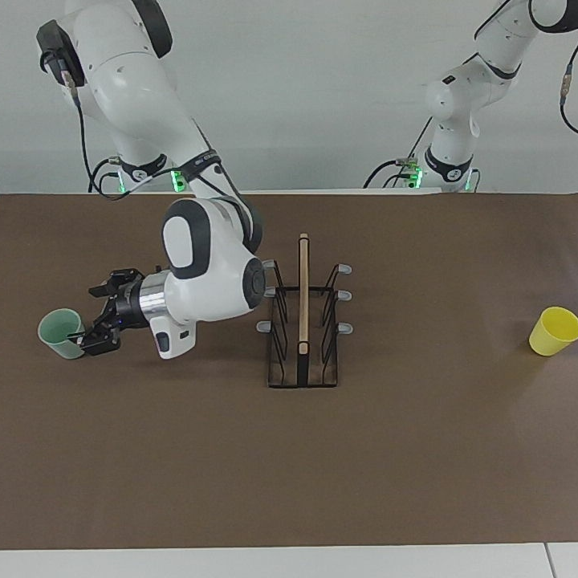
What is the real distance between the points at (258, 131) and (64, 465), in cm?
135.1
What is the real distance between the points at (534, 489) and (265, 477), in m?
0.46
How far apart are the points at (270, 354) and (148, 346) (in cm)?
24.8
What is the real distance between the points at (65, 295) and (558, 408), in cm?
101.7
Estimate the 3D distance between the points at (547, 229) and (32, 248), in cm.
121.1
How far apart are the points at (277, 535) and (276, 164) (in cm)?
147.1
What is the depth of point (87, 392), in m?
0.93
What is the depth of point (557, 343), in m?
0.95
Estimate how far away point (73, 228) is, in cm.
116.8
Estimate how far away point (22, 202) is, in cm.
120.9
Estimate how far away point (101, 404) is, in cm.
91.5
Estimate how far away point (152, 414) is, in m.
0.91
